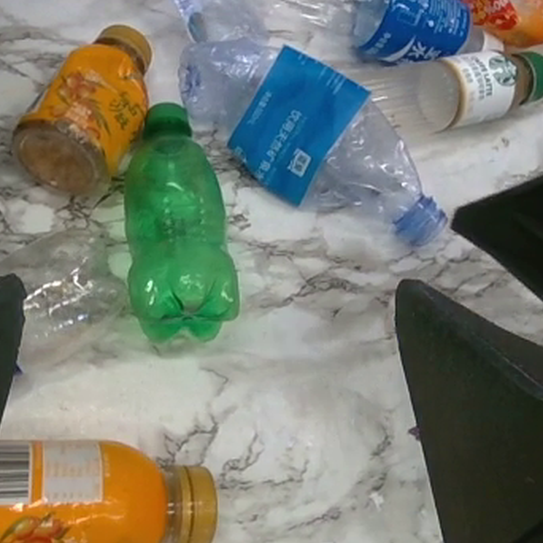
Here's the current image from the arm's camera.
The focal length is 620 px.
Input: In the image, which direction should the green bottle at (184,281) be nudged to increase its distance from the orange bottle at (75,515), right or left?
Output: Right
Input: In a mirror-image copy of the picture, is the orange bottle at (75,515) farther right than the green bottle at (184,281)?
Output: Yes
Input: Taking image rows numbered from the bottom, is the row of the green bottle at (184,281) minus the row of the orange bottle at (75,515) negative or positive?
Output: Positive
